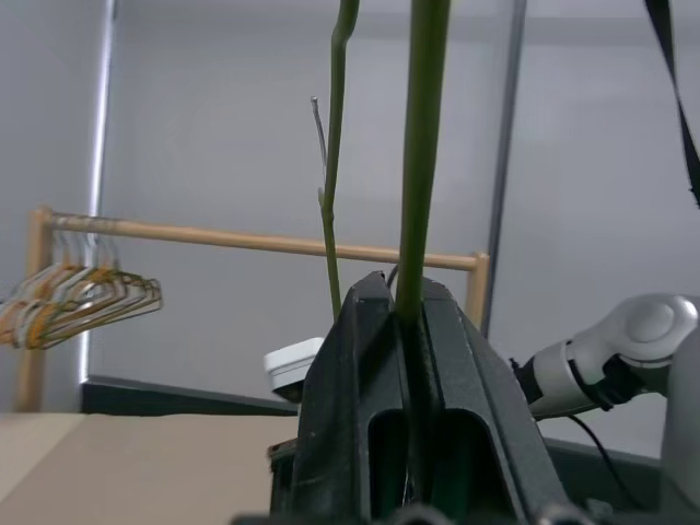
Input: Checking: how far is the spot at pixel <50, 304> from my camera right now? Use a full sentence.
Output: In this image, the depth of the spot at pixel <50, 304> is roughly 623 millimeters.
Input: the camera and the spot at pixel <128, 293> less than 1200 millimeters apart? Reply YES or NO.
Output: YES.
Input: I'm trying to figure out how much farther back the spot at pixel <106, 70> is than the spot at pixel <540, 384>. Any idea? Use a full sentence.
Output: The camera's distance to the spot at pixel <106, 70> is greater than its distance to the spot at pixel <540, 384> by 917 millimeters.
